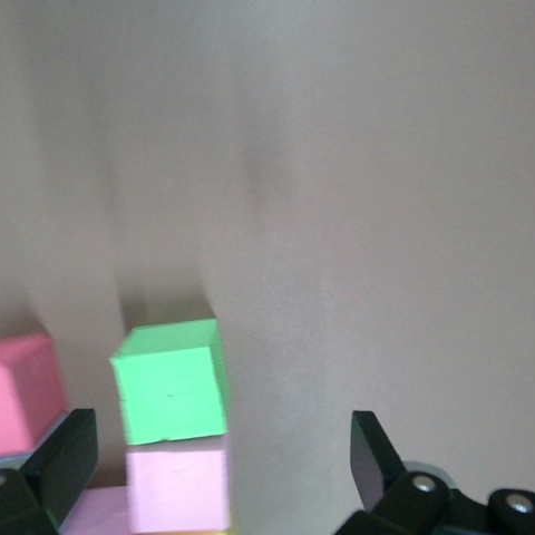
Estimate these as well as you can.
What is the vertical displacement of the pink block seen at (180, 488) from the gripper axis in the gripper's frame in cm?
down 8.1
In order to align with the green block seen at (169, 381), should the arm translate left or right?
left
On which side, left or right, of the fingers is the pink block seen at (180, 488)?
left
